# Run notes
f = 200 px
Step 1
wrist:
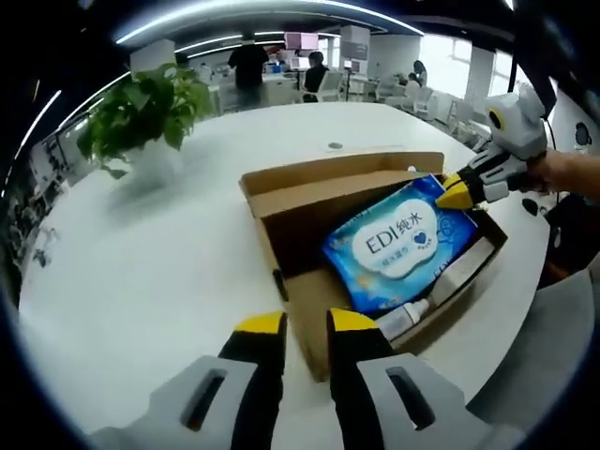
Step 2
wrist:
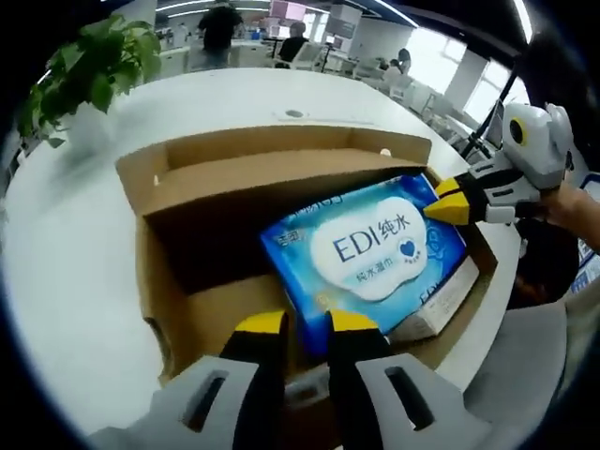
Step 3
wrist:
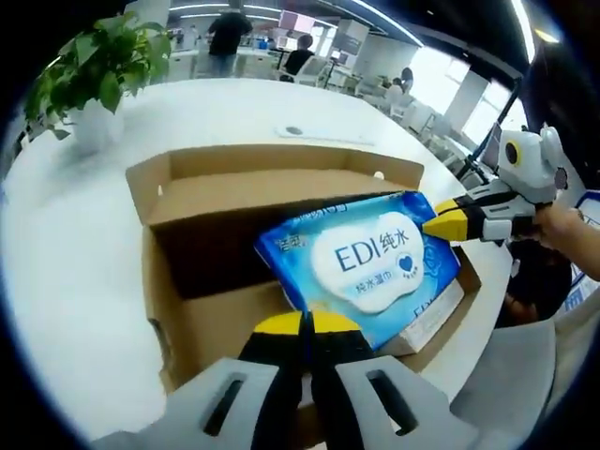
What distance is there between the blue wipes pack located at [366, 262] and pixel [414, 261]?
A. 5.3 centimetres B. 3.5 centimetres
A. 5.3 centimetres
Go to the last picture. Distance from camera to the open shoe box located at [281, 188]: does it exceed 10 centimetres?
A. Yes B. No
A. Yes
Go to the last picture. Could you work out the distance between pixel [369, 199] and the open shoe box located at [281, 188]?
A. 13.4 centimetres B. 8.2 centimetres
B. 8.2 centimetres
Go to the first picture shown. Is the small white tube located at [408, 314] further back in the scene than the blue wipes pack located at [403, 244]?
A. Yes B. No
B. No
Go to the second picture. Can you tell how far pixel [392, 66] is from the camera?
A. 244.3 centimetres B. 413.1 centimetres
A. 244.3 centimetres
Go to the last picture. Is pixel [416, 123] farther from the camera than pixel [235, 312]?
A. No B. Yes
B. Yes
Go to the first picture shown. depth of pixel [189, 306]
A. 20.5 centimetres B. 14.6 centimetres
A. 20.5 centimetres
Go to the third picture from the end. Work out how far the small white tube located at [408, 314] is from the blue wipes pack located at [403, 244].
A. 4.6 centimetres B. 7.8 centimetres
B. 7.8 centimetres
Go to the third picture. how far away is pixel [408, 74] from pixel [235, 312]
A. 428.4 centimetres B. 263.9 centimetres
A. 428.4 centimetres
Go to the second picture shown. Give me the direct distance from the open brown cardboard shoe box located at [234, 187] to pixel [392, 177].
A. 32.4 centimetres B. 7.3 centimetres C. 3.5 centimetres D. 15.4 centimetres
D. 15.4 centimetres
